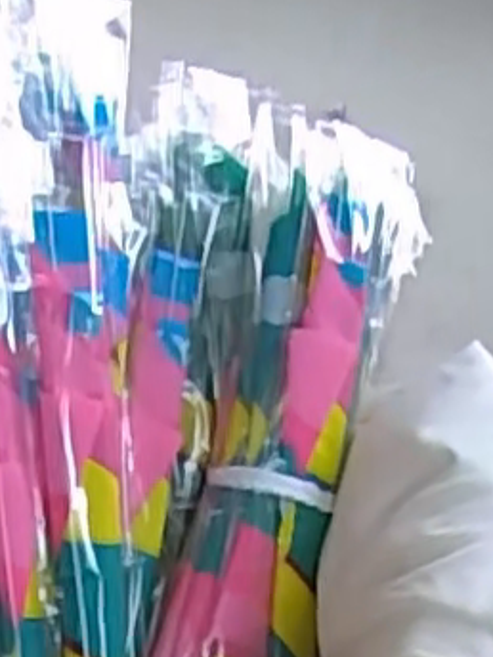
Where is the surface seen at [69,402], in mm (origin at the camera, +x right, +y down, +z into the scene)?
(-126, 53, 838)

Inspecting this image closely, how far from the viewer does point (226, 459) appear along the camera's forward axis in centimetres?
94.8

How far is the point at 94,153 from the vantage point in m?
0.901

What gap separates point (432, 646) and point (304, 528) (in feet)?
0.635

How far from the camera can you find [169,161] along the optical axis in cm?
99.0

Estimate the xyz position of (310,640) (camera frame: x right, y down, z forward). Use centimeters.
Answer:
(5.1, 24.5, 90.4)

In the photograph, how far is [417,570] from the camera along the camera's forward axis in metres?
0.796

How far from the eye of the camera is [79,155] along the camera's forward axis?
2.934ft

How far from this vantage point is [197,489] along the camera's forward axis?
957mm

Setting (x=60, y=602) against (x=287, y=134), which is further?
(x=287, y=134)

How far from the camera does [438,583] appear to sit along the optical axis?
30.89 inches

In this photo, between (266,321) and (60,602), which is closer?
(60,602)

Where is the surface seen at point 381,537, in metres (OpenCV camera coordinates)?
(0.099, 0.153, 0.853)

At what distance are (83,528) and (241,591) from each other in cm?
14.6

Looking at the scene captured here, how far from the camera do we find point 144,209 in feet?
3.109

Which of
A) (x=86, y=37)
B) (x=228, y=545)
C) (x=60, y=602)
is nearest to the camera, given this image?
(x=60, y=602)

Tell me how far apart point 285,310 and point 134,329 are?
4.72 inches

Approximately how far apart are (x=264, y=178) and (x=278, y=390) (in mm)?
189

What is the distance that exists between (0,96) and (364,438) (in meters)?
0.376

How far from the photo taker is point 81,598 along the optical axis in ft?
2.693

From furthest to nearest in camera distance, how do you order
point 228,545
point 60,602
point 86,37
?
point 86,37
point 228,545
point 60,602

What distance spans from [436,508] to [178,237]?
0.990 feet
